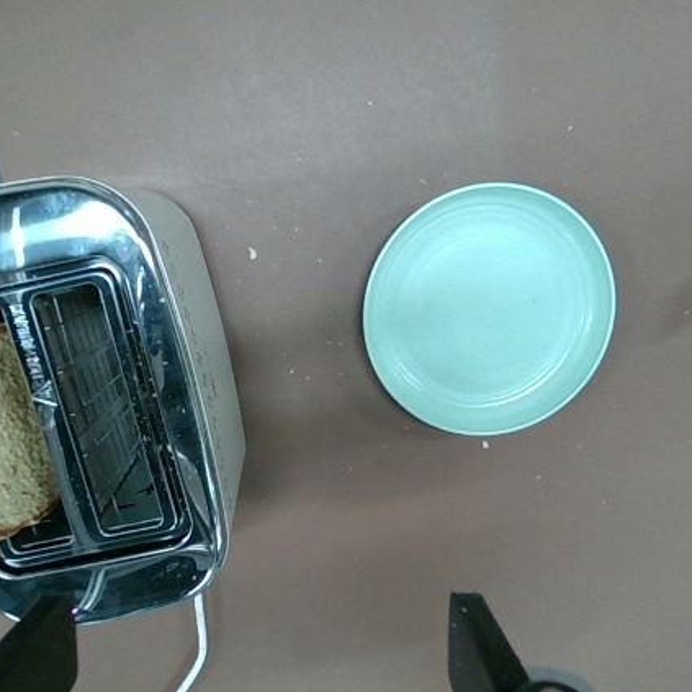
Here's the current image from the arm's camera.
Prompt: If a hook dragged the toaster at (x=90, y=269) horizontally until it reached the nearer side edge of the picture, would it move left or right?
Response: Left

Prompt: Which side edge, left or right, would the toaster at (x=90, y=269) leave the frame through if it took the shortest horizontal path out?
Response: Left

